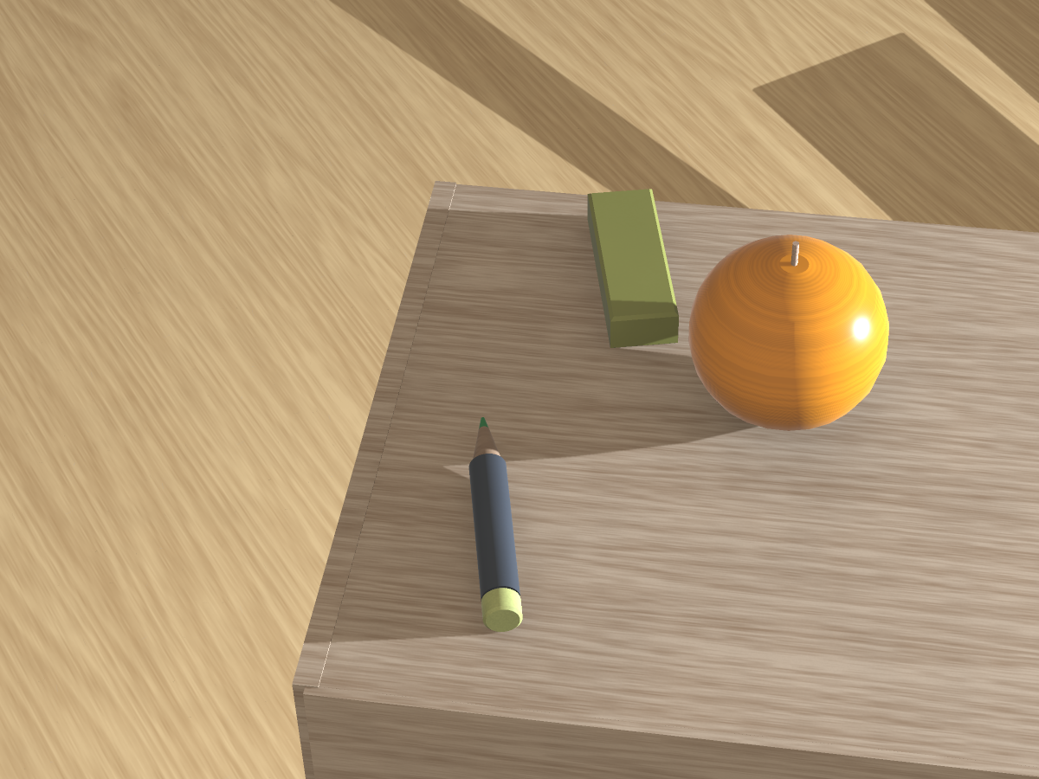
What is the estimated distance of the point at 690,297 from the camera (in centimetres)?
95.3

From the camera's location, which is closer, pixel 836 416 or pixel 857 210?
pixel 836 416

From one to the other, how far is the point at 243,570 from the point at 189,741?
0.260m

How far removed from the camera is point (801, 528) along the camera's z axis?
859mm

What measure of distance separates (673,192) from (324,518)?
780 mm

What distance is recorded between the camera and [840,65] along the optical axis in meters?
3.490

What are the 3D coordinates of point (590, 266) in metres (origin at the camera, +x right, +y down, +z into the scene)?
(0.030, -0.052, 0.968)

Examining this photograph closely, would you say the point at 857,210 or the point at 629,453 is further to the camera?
the point at 857,210

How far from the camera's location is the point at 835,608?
831mm

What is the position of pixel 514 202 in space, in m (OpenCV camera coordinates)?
(-0.002, -0.082, 0.999)

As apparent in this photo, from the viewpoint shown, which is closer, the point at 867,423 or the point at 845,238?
the point at 867,423

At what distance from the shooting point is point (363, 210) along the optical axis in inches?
128.56

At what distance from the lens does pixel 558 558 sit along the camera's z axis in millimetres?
850

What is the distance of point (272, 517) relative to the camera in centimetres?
284.4

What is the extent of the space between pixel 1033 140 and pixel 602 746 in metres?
2.695

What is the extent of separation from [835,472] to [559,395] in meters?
0.115

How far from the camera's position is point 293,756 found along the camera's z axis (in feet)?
8.467
